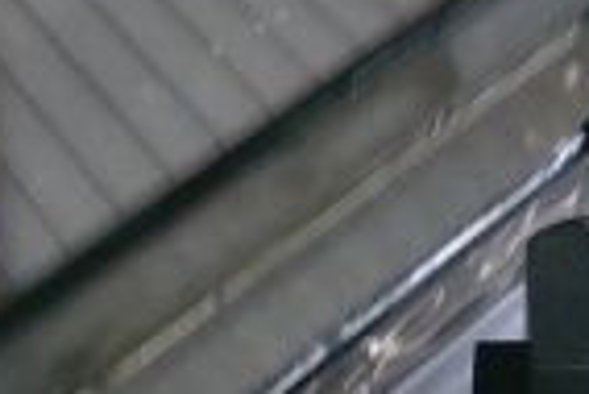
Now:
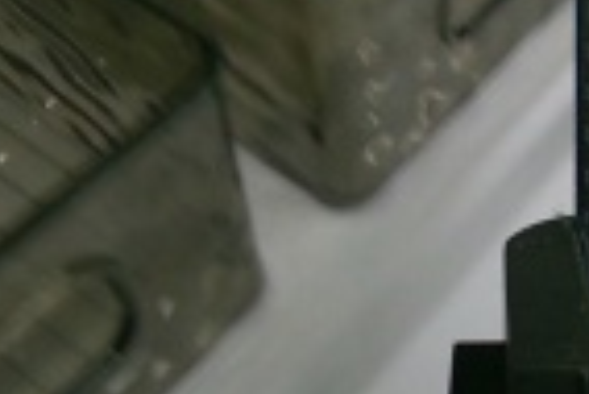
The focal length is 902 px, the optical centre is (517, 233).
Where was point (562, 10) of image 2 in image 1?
out of view
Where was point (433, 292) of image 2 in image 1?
out of view
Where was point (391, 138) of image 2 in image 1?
out of view
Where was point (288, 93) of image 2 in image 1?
out of view
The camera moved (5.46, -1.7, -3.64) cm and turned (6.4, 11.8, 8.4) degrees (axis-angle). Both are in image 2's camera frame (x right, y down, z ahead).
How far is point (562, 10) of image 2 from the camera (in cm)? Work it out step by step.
In image 1: out of view, so can't triangulate
Depth ≈ 26.0 cm
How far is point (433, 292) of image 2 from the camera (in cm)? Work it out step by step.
In image 1: out of view, so can't triangulate
Depth ≈ 21.1 cm
